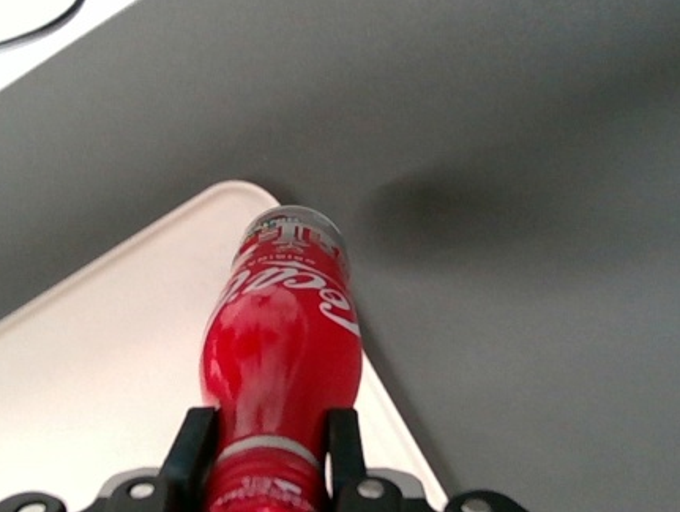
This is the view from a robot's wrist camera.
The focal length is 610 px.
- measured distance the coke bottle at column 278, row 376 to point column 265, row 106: 25 cm.
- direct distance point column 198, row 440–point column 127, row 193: 29 cm.
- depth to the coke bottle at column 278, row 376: 15 cm.
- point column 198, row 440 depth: 13 cm.
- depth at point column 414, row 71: 35 cm.
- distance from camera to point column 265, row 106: 37 cm.
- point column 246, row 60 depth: 36 cm.
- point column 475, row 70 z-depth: 34 cm.
